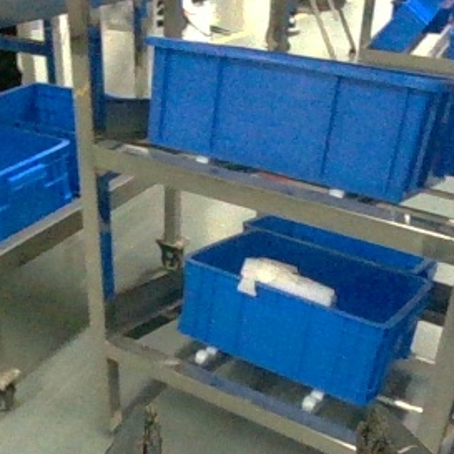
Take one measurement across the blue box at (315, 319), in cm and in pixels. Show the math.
Physical size ≈ 43.8 cm
Edges: (185, 281), (403, 345)
Apparent size = √((403 − 185)² + (345 − 281)²) = 227 px
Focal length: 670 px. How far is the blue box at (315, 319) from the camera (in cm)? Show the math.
Distance from the camera = focal length × physical size / apparent size = 670 × 43.8 / 227 = 129.3 cm
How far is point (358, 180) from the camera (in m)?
0.97
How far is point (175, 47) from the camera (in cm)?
106.6
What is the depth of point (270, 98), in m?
1.00
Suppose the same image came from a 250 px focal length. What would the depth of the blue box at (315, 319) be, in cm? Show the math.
Distance from the camera = focal length × physical size / apparent size = 250 × 43.8 / 227 = 48.2 cm
